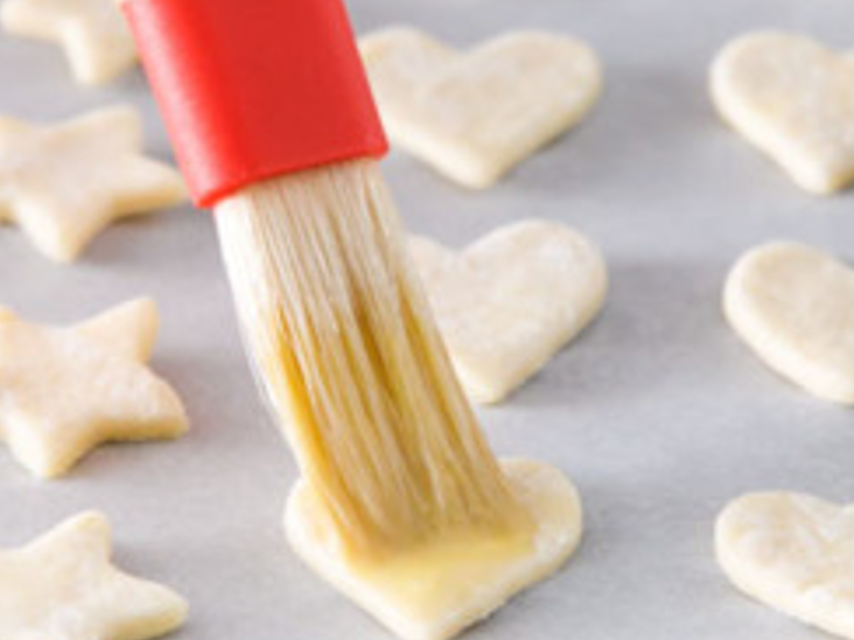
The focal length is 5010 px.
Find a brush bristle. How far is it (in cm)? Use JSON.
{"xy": [358, 361], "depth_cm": 65.4}
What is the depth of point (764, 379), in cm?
68.9
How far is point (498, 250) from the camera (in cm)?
70.5
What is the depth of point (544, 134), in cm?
73.6
